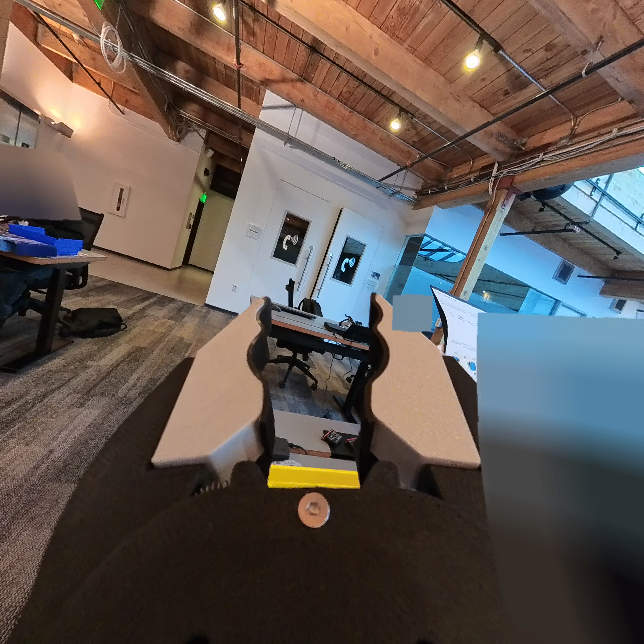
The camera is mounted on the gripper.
Which is nearest the camera out of the spot at pixel (177, 89) and the spot at pixel (195, 26)?
the spot at pixel (195, 26)
depth from camera for the spot at pixel (395, 33)
2.50 m
As seen in the photo, which lies farther from the camera: the spot at pixel (264, 290) or the spot at pixel (299, 102)?
the spot at pixel (264, 290)
Measure the spot at pixel (299, 102) to the spot at pixel (341, 245), straight line.
2.09 m
Is the spot at pixel (341, 245) further back in the scene than the spot at pixel (315, 65)? Return a boolean.
true
I'd like to know the distance between the spot at pixel (395, 33) and the spot at pixel (195, 26).
2.35 m
